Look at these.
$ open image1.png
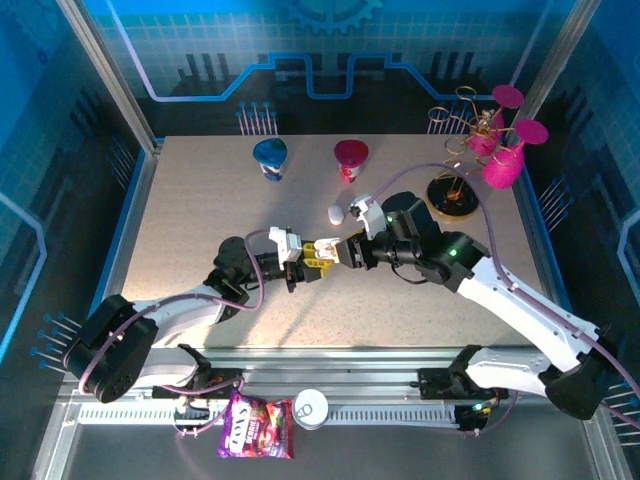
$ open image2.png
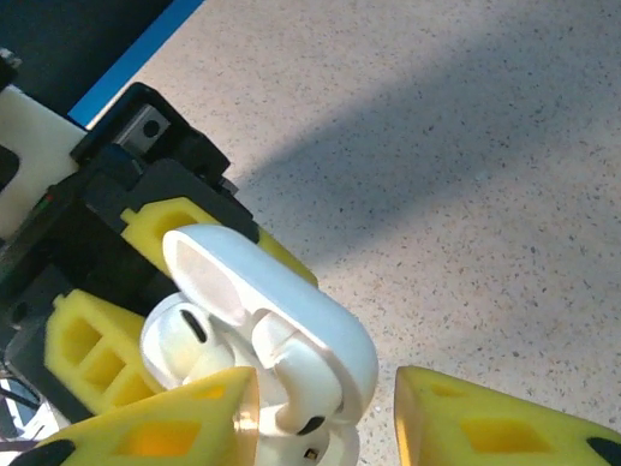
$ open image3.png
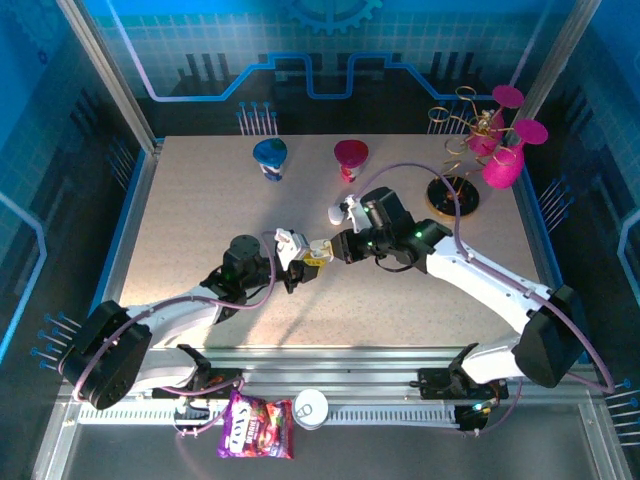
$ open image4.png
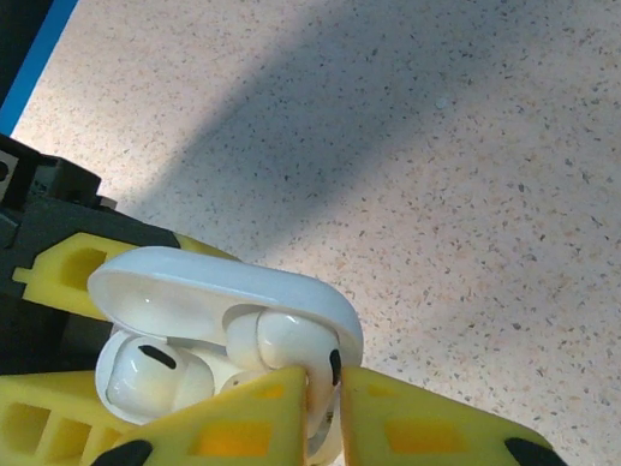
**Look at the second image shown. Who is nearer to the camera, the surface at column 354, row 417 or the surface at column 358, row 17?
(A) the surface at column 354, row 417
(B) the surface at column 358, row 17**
A

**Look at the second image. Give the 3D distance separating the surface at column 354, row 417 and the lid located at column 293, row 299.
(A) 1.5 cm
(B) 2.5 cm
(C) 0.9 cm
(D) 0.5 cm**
B

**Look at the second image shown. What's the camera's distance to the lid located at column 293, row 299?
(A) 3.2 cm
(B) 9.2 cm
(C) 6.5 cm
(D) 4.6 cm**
B

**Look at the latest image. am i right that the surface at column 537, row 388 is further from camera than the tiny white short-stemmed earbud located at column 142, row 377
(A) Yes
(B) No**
A

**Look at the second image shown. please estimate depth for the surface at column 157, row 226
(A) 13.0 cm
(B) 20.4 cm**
A

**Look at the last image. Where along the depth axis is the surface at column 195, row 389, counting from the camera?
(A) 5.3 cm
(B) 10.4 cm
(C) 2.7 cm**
B

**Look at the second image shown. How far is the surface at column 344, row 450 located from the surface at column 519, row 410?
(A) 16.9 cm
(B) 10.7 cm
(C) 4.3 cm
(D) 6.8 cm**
C

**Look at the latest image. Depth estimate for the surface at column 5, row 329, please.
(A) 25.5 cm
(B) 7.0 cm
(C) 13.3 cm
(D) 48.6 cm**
C

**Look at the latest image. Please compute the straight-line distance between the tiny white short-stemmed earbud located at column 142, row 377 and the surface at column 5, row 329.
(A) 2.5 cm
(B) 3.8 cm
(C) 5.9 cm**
C

